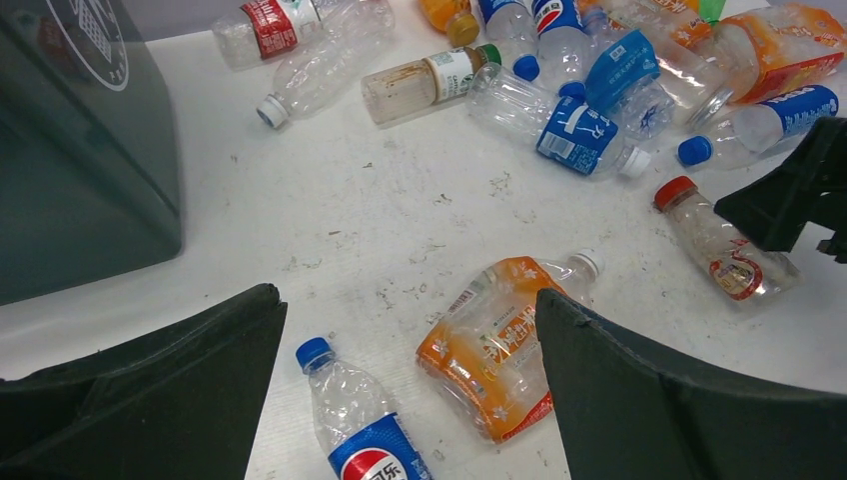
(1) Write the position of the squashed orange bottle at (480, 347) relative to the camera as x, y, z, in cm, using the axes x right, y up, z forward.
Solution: [4.8, -8.2, 34.9]
